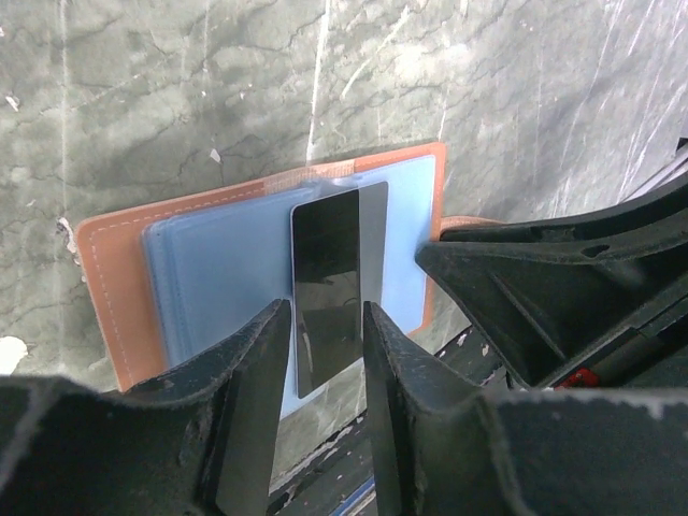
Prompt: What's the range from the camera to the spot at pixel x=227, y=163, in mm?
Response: Approx. 140 mm.

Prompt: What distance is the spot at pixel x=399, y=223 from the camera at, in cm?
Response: Approx. 19.8 cm.

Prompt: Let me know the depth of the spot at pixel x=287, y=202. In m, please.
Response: Approx. 0.153 m.

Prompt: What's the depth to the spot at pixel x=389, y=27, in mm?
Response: Approx. 162 mm.

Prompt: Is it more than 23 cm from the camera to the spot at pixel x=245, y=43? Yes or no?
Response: No.

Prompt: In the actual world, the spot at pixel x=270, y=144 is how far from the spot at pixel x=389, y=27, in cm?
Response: Approx. 6.8 cm.

